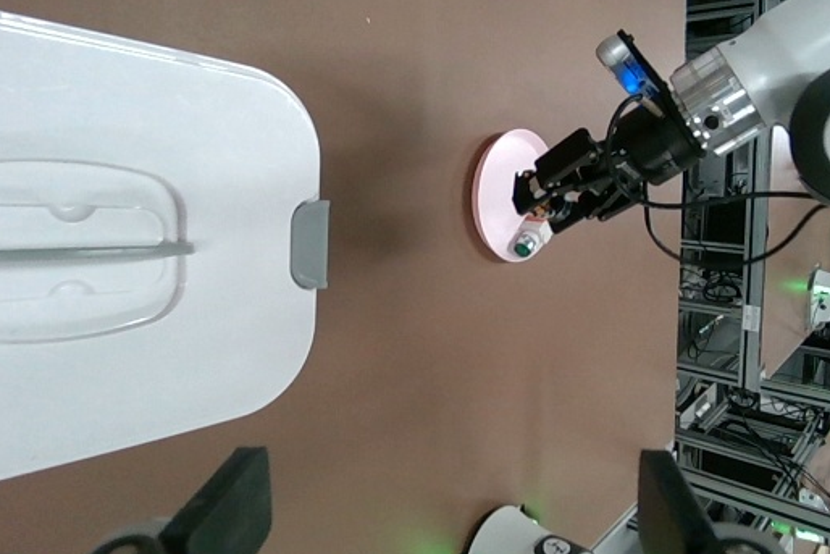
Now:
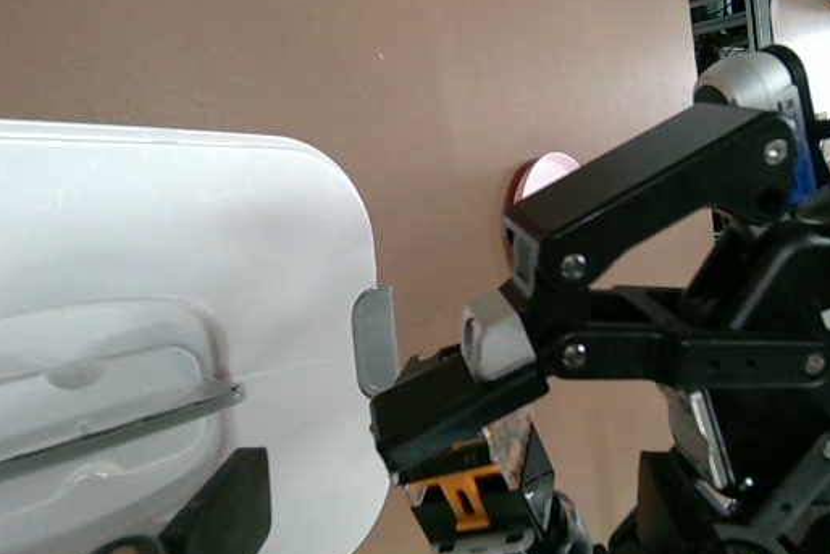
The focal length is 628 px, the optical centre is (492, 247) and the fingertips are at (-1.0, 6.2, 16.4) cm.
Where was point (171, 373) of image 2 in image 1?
[141, 229]
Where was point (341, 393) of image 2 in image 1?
[275, 275]
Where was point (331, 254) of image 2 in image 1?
[281, 166]
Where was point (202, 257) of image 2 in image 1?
[177, 148]
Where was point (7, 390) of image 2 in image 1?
[20, 211]
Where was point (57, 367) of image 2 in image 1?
[57, 204]
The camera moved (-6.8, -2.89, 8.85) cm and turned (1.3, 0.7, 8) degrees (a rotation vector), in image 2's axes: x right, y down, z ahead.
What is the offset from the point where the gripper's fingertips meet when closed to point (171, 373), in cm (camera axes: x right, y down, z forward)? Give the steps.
In image 1: (141, 229)
Lens distortion: small
Without the rotation = (141, 229) rotated by (-1.3, -0.7, -8) degrees = (133, 293)
Parallax in y = 293 - 373 = -80 px
Pixels from centre = 293 - 247 = 46 px
Depth = (focal length * move down - pixels from centre * move ahead) / parallax = (628 * (-2.89) - 46 * 8.85) / (-80) = (-1814.92 - 407.1) / (-80) = -2222.02 / (-80) = 27.8 cm
Right of the camera = (x - centre x) * depth / focal length = (171 - 492) * 27.8 / 628 = -14.2 cm
Down from the camera = (y - centre y) * depth / focal length = (373 - 247) * 27.8 / 628 = 5.6 cm
From the fingertips = (right, down, depth) - fingertips = (-14.2, 5.6, 27.8) - (-1.0, 6.2, 16.4) = (-13.2, -0.6, 11.4) cm
Between the fingers? no
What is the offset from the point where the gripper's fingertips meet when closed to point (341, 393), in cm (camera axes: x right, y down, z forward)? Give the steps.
In image 1: (275, 275)
Lens distortion: small
Without the rotation = (275, 275) rotated by (-1.3, -0.7, -8) degrees = (273, 320)
Parallax in y = 320 - 393 = -73 px
Pixels from centre = 320 - 247 = 73 px
Depth = (focal length * move down - pixels from centre * move ahead) / parallax = (628 * (-2.89) - 73 * 8.85) / (-73) = (-1814.92 - 646.05) / (-73) = -2460.97 / (-73) = 33.7 cm
Right of the camera = (x - centre x) * depth / focal length = (341 - 492) * 33.7 / 628 = -8.1 cm
Down from the camera = (y - centre y) * depth / focal length = (393 - 247) * 33.7 / 628 = 7.8 cm
From the fingertips = (right, down, depth) - fingertips = (-8.1, 7.8, 33.7) - (-1.0, 6.2, 16.4) = (-7.1, 1.6, 17.3) cm
Between the fingers? no
